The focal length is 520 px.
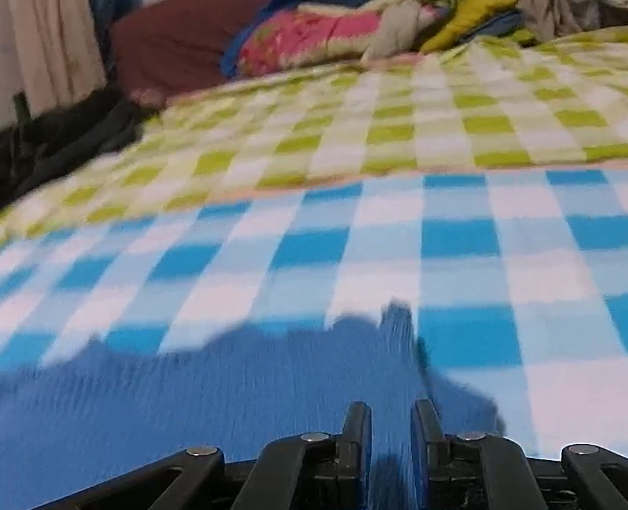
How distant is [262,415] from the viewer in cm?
20.9

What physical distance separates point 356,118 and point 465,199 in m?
0.303

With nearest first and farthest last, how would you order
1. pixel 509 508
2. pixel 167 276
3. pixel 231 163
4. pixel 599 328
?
pixel 509 508
pixel 599 328
pixel 167 276
pixel 231 163

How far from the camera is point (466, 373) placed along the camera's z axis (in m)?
0.245

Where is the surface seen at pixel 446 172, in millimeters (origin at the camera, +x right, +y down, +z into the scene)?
(122, -78, 469)

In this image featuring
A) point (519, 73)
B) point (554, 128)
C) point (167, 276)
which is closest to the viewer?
point (167, 276)

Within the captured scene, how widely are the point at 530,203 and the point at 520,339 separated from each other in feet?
0.562

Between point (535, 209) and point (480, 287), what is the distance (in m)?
0.115

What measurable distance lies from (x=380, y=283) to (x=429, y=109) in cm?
39.5

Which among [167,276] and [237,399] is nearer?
[237,399]

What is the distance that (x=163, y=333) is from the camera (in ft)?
1.113

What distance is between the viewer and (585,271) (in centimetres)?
29.5

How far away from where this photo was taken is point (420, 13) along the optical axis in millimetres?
1505

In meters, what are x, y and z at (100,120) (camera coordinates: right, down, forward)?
(-0.408, -0.256, 0.902)

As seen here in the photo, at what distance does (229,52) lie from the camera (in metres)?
1.881

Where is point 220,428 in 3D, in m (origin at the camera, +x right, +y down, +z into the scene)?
(-0.041, 0.072, 0.208)

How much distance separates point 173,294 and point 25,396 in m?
0.156

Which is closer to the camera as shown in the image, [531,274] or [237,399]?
[237,399]

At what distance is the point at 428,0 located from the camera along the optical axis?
4.993 ft

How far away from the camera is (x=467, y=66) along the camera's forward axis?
2.825 ft

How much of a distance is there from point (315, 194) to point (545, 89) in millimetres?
399

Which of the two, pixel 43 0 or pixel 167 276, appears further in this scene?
pixel 43 0

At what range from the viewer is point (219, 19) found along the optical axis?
6.332ft
